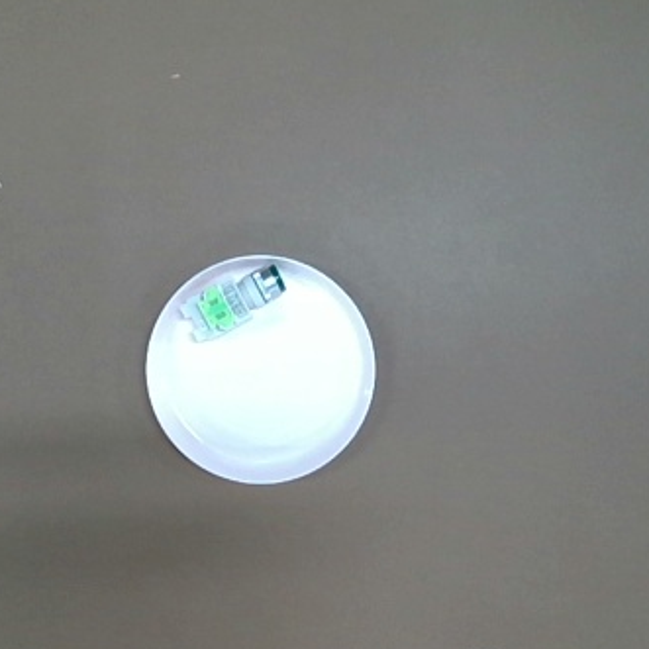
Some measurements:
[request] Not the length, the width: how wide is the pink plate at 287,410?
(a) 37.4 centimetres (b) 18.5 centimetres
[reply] b
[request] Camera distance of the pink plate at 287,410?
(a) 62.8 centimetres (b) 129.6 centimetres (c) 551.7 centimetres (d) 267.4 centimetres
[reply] a
